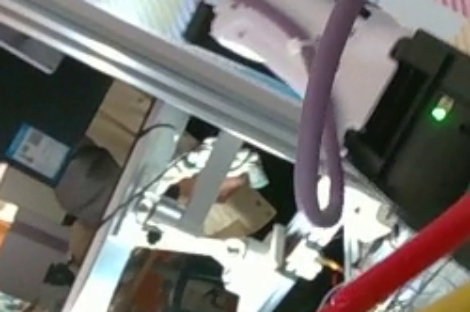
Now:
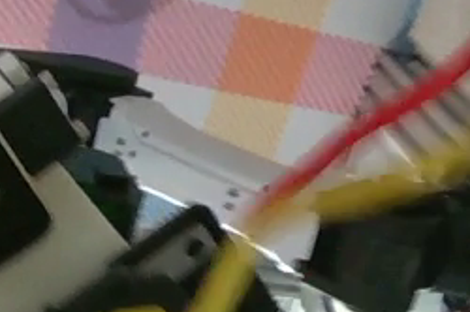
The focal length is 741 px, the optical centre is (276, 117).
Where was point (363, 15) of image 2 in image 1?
out of view
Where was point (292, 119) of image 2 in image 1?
out of view
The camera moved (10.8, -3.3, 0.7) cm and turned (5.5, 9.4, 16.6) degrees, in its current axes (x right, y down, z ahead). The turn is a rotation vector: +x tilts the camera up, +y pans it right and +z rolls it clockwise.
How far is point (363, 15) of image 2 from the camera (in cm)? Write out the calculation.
Same point in image 1: out of view, so can't triangulate
Depth by eye ≈ 77.4 cm
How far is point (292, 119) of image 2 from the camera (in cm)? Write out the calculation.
Same point in image 1: out of view, so can't triangulate
Depth by eye ≈ 80.8 cm
